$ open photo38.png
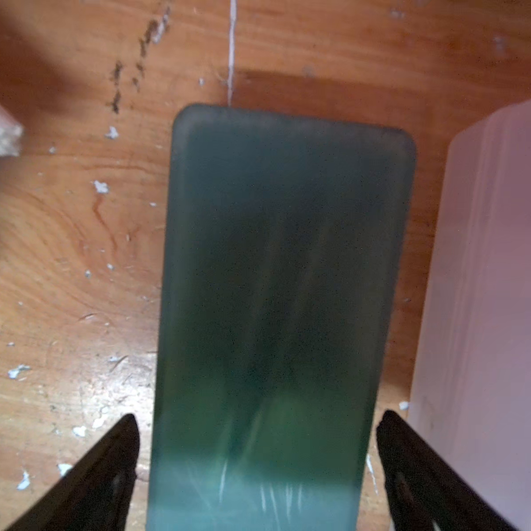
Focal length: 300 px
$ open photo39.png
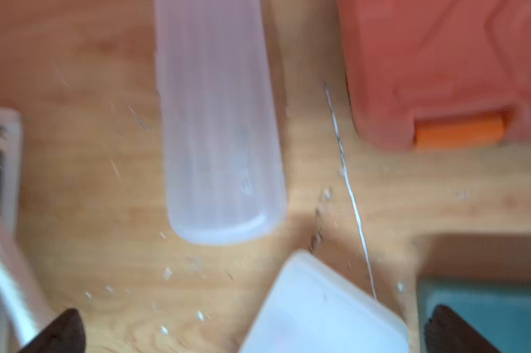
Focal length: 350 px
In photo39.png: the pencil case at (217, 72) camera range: 24 centimeters
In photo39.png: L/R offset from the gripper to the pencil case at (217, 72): 3 centimeters left
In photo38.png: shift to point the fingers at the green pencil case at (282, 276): 1 centimeter right and 5 centimeters up
